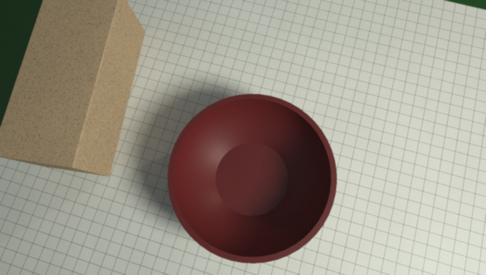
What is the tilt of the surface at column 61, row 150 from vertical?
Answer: around 90°
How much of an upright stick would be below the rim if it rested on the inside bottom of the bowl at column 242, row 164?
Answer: around 1.5 inches
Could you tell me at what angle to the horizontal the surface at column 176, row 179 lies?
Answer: around 71°
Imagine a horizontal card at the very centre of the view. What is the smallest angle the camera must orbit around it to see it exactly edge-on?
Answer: around 77°
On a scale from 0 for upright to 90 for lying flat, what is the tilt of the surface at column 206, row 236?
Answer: around 22°
